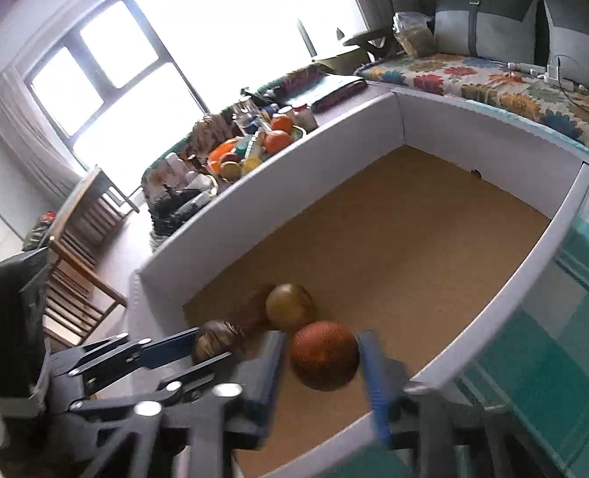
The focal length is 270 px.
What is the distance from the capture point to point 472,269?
0.225 m

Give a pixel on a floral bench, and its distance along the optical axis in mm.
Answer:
(492, 82), 612 mm

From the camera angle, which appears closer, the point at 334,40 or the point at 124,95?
the point at 124,95

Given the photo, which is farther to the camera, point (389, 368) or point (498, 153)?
point (498, 153)

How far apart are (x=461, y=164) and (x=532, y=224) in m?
0.135

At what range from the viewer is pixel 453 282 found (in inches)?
8.95

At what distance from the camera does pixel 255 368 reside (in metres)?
0.086

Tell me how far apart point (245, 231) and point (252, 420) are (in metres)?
0.315

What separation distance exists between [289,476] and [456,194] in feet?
1.106

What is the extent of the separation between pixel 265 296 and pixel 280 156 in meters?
0.174

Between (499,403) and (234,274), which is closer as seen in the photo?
(499,403)

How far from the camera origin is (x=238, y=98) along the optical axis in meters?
1.125

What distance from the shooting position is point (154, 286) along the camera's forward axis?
33.9 cm

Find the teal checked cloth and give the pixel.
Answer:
(580, 319)

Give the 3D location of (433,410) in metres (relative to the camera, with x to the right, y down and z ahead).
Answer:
(0.038, 0.047, 0.056)

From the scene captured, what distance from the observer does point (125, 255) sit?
1868mm

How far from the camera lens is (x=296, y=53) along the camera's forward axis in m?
2.522

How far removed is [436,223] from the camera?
0.281 m

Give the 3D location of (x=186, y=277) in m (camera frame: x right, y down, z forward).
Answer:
(-0.153, 0.051, 0.359)

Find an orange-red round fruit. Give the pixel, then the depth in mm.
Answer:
(324, 355), 97 mm
